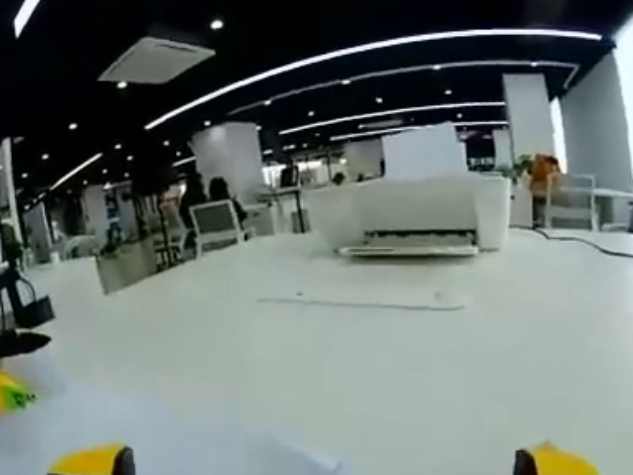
From the viewpoint, point (225, 121) is farther than point (426, 246) by approximately 5.27 metres.
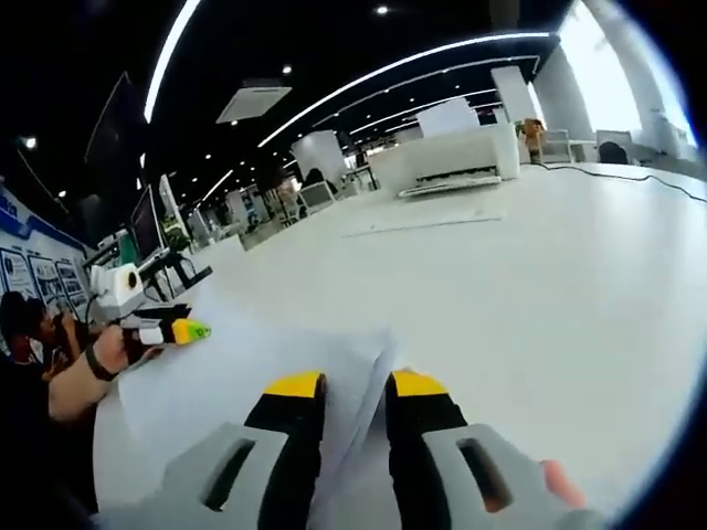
From the viewpoint, point (283, 179) is farther than point (414, 290) by approximately 4.44 metres.
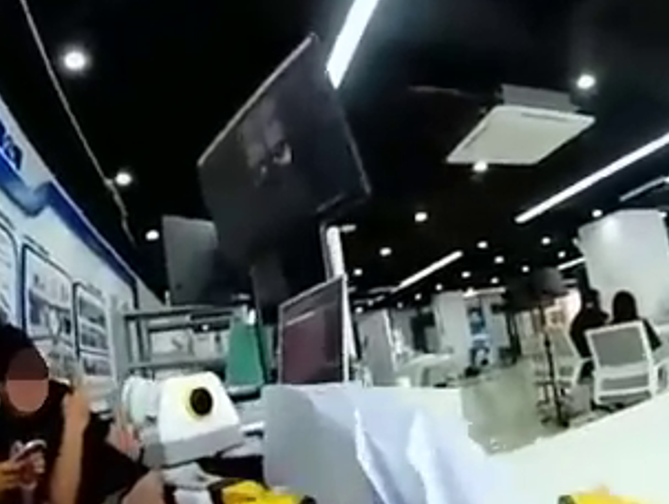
From the viewpoint, point (557, 118) is farther than point (572, 27) by approximately 0.53 metres.
